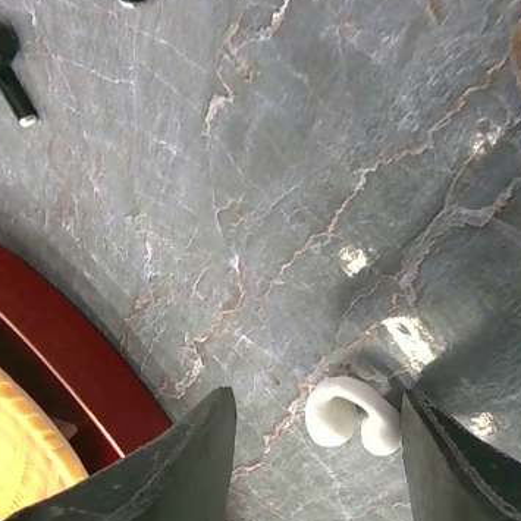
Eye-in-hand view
Operator: Is the glossy white earbud on the gripper's line, within 3 cm?
Robot: yep
